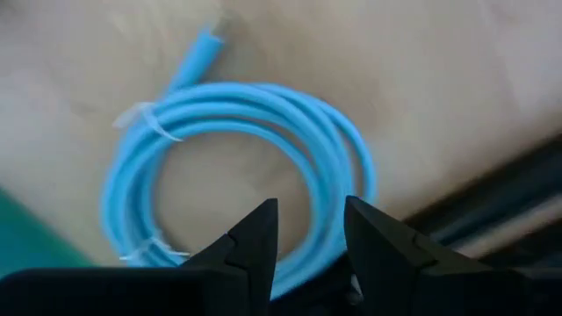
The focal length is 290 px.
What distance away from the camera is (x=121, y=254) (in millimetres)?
163

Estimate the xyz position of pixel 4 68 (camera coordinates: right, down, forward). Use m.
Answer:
(-0.141, -0.047, 0.144)

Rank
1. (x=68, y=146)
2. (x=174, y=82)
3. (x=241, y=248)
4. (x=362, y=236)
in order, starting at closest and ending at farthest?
(x=241, y=248) < (x=362, y=236) < (x=174, y=82) < (x=68, y=146)

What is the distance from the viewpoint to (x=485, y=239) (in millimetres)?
175

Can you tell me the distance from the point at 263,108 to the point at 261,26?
0.134ft

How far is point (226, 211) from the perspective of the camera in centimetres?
17.7

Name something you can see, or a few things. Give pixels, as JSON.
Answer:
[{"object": "light-blue USB cable", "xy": [238, 167]}]

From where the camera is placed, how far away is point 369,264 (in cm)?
8.1

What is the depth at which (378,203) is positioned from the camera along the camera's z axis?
0.177 meters

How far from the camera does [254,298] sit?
63 mm

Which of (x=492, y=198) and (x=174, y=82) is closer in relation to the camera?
(x=174, y=82)

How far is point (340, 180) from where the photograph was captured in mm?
151

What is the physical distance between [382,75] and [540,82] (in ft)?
0.284

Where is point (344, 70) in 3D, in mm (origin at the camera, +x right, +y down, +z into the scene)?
(33, -47, 148)

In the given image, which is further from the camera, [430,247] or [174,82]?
[174,82]

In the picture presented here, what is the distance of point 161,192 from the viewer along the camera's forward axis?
0.561 ft

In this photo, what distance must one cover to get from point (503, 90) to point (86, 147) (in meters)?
0.234
